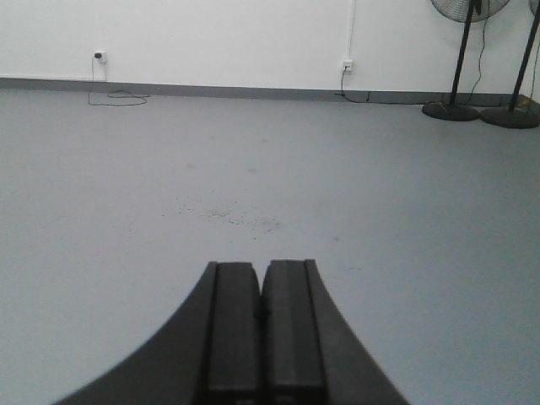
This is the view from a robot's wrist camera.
Measured in 3D, the distance from pixel x=227, y=364 to the white wall at x=212, y=35 is 3.52 m.
In this image, the depth of the white wall at x=212, y=35 is roughly 3.37 m.
In the depth comparison of pixel x=175, y=210 and pixel x=238, y=112, the closer one is pixel x=175, y=210.
Measured point to point, pixel x=175, y=210 and pixel x=238, y=112 are 1.49 m apart.
Looking through the camera, pixel x=110, y=100 is about 3.42 m away.
From the lens, pixel x=301, y=103 is about 3.44 m away.
Relative to the camera, pixel x=227, y=364 sits at a depth of 0.10 m.
Pixel x=99, y=124 lies at roughly 2.92 m from the camera.
